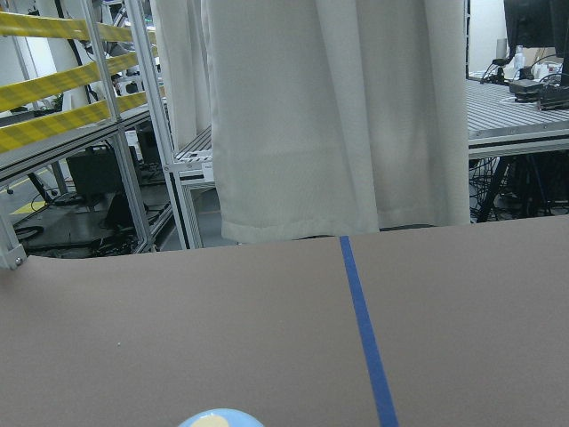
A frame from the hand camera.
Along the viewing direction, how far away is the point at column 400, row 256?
0.410 meters from the camera.
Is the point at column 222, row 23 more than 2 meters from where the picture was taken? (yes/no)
No.
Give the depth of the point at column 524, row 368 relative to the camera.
0.257 meters, roughly.
